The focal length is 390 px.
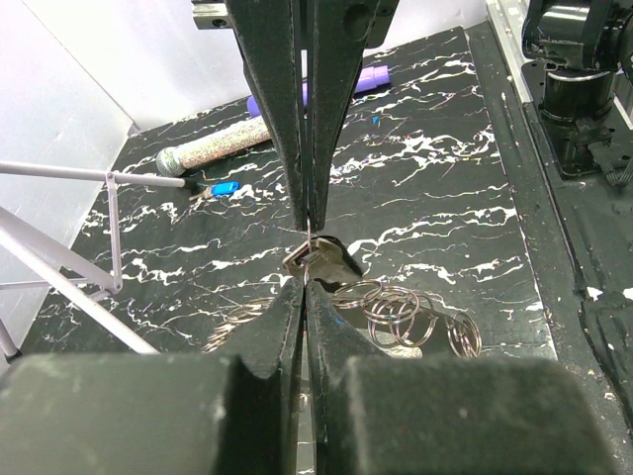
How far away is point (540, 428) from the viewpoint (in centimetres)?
3.0

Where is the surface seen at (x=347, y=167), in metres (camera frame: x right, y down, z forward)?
(0.052, -0.099, 0.526)

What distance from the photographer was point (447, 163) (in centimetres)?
46.2

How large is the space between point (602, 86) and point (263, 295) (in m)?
0.42

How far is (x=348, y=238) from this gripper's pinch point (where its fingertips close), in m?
0.31

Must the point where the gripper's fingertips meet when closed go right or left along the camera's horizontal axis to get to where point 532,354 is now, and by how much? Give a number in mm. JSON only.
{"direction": "right", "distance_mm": 186}

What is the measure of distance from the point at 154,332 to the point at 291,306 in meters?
0.44

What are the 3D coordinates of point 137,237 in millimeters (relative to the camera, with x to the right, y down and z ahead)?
(-278, -6, 627)

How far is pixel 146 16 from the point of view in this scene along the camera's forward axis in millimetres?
672

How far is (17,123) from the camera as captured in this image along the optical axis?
25.32 inches

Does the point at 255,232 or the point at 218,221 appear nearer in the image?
the point at 255,232

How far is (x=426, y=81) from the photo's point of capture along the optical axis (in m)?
0.56

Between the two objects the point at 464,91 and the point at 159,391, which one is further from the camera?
the point at 464,91

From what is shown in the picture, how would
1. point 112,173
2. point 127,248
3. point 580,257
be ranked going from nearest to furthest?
point 580,257
point 112,173
point 127,248

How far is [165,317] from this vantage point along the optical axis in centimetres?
50.2

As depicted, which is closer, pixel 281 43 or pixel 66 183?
pixel 281 43

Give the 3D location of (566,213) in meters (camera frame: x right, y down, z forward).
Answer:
(0.252, -0.027, 0.376)

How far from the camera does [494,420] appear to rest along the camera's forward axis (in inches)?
1.21

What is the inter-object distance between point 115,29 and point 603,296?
2.731 feet

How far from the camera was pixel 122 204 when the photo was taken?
0.70 m

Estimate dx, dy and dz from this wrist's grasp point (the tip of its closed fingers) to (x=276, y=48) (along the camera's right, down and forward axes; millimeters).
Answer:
(-8, -73, -39)

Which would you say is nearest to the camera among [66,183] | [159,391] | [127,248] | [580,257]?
[159,391]

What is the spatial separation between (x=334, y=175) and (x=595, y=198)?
29.3 cm

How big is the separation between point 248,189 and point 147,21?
1.248 feet

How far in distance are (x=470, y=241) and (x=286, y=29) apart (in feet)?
1.11

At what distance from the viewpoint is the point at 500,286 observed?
14.07 inches

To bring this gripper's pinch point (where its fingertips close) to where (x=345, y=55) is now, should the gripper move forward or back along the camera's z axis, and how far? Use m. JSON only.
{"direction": "back", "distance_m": 0.034}
